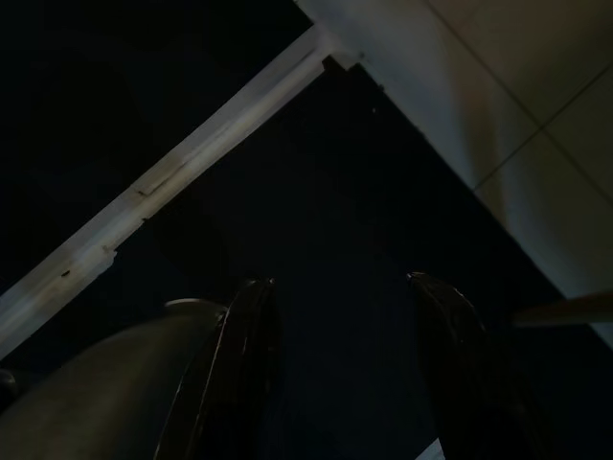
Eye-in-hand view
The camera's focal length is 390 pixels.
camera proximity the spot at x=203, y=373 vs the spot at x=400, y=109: the spot at x=203, y=373
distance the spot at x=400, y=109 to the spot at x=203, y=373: 54.0 cm
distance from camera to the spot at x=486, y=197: 55.1 cm
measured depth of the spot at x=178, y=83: 53.6 cm
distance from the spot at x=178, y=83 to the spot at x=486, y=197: 46.0 cm
